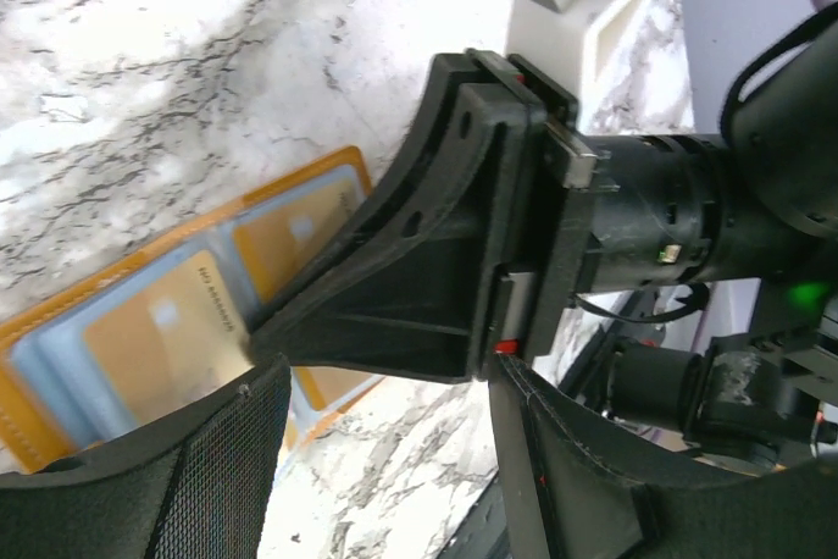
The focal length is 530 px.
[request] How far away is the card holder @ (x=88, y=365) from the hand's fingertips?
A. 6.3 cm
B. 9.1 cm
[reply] B.
